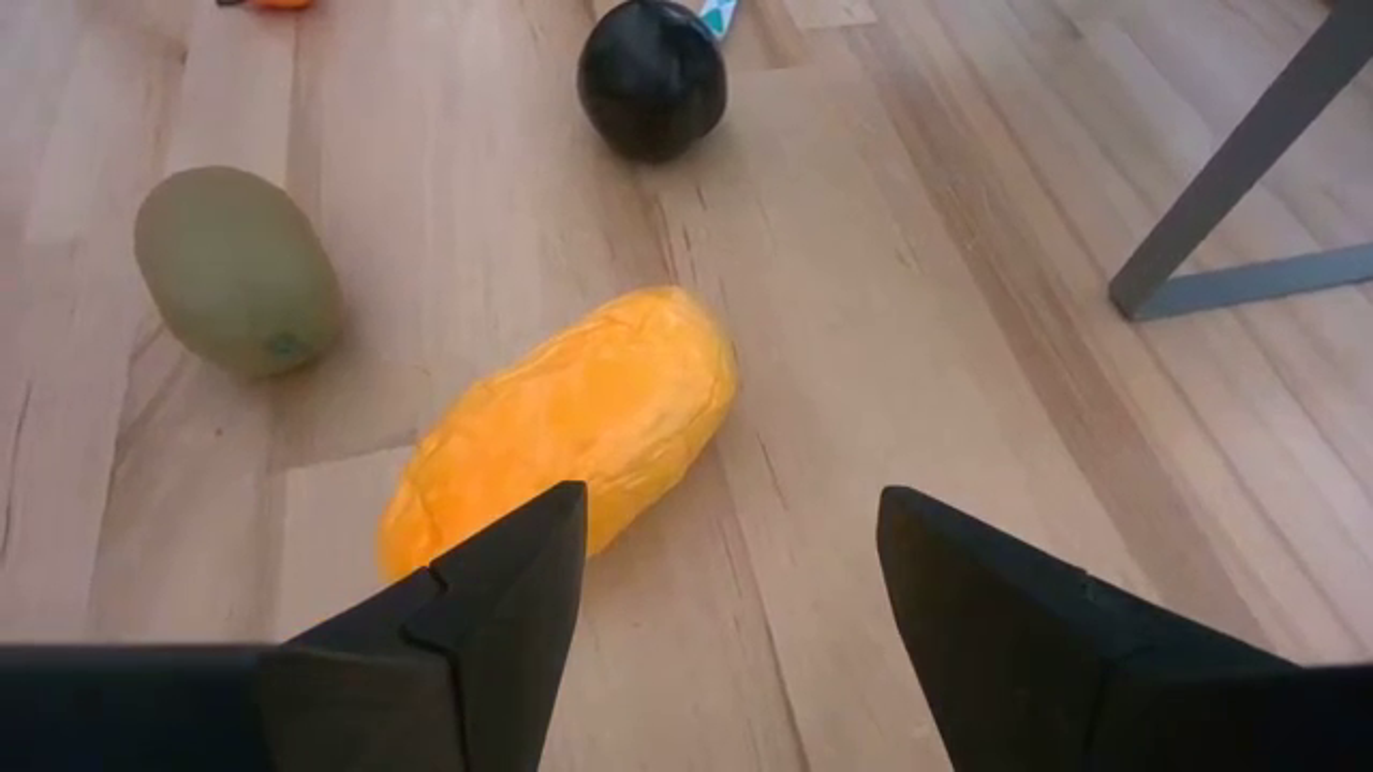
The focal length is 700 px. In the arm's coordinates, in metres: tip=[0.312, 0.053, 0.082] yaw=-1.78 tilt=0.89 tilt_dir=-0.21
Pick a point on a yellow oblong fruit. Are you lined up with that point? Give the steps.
Yellow oblong fruit: at (569, 419)
Where the gripper would land if lowered straight down: (718, 634)
Error right in the picture ≈ -0.038 m
Error up in the picture ≈ 0.041 m
Picture right, in the arm's axes = (cos(yaw), sin(yaw)) = (cos(-1.78), sin(-1.78)) = (-0.208, -0.978)
Picture up, in the arm's axes = (-sin(yaw), cos(yaw)) = (0.978, -0.208)
Move = error right × picture right + error up × picture up = -0.038 × (-0.208, -0.978) + 0.041 × (0.978, -0.208) = (0.048, 0.029) m
Target = tip + move = (0.312, 0.053) + (0.048, 0.029) = (0.360, 0.082) m
Distance to move = √(0.048² + 0.029²) = 0.056 m
Lined up (within 0.02 m)? 0.056 ≥ 0.02, so no
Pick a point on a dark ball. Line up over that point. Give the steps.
Dark ball: at (648, 76)
Where the gripper would land if lowered straight down: (718, 634)
Error right in the picture ≈ -0.023 m
Error up in the picture ≈ 0.185 m
Picture right, in the arm's axes = (cos(yaw), sin(yaw)) = (cos(-1.78), sin(-1.78)) = (-0.208, -0.978)
Picture up, in the arm's axes = (-sin(yaw), cos(yaw)) = (0.978, -0.208)
Move = error right × picture right + error up × picture up = -0.023 × (-0.208, -0.978) + 0.185 × (0.978, -0.208) = (0.186, -0.016) m
Target = tip + move = (0.312, 0.053) + (0.186, -0.016) = (0.498, 0.037) m
Distance to move = √(0.186² + (-0.016)²) = 0.187 m
Already lined up (within 0.02 m)? 0.187 ≥ 0.02, so no
